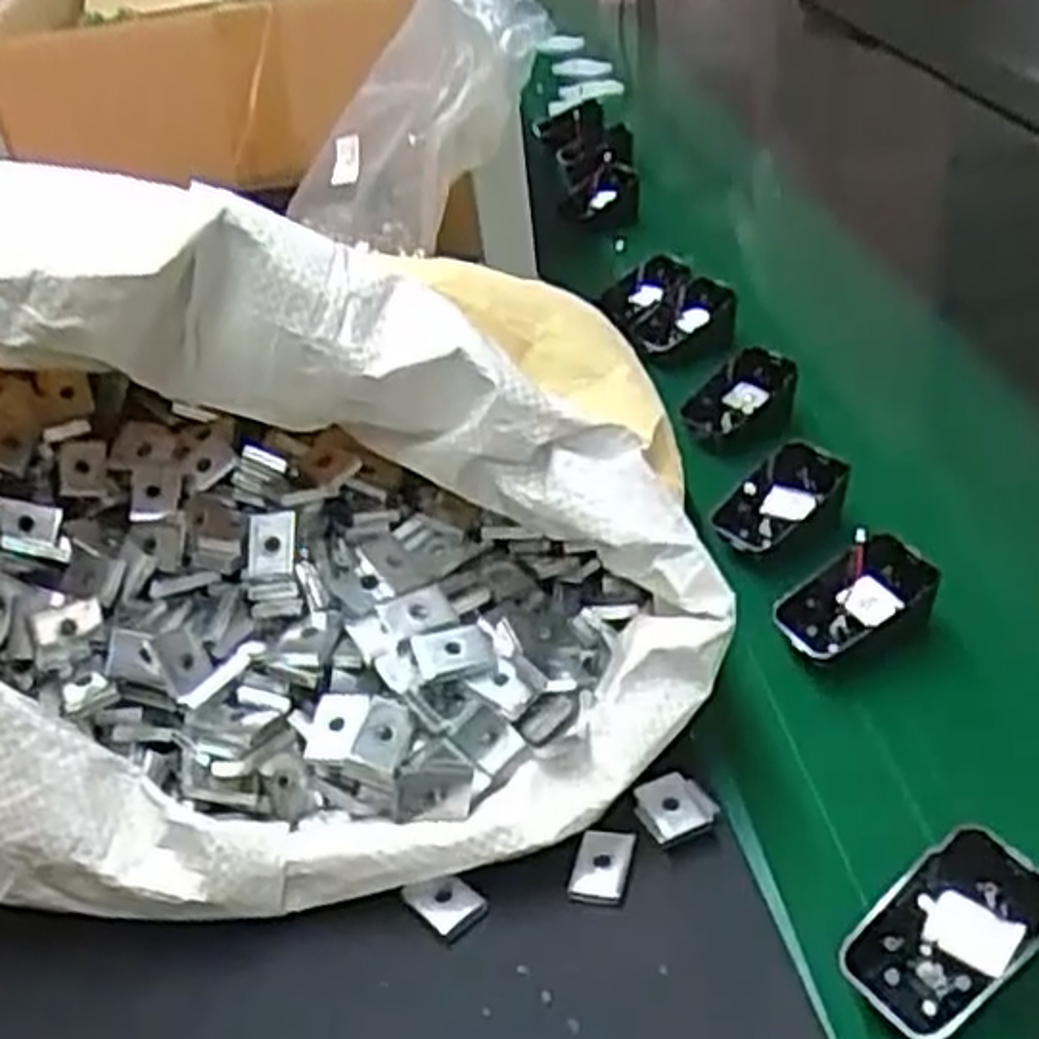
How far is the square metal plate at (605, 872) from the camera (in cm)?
43.0
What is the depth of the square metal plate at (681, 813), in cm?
44.5
